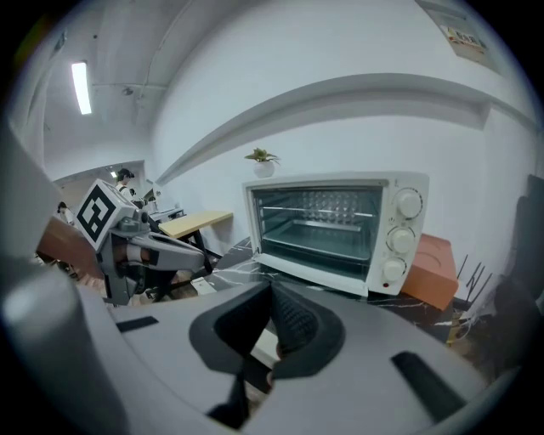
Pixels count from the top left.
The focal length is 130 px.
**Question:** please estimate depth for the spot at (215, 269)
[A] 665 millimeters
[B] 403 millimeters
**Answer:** [B]

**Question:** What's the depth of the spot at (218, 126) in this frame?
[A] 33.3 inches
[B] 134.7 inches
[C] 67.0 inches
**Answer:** [A]

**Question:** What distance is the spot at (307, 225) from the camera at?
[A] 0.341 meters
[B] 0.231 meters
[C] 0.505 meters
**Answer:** [C]

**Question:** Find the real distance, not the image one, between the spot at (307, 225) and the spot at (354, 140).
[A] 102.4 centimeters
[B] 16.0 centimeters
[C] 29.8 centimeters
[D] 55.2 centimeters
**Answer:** [D]

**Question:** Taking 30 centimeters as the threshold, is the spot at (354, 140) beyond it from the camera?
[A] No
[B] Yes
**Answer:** [B]

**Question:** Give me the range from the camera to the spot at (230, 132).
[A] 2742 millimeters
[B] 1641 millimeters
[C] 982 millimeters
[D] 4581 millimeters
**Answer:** [C]

